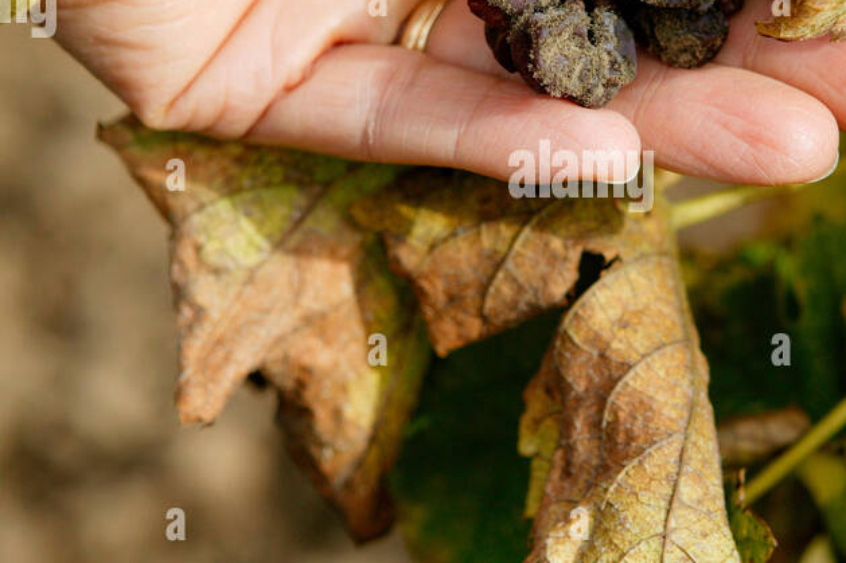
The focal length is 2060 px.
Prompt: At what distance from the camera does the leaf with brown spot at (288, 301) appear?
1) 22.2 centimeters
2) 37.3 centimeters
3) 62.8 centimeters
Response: 2)

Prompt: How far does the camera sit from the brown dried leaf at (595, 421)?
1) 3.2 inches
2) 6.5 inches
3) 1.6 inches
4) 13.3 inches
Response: 4)

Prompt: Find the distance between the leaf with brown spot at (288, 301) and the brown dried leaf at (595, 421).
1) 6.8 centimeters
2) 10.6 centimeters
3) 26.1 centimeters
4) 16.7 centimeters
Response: 1)

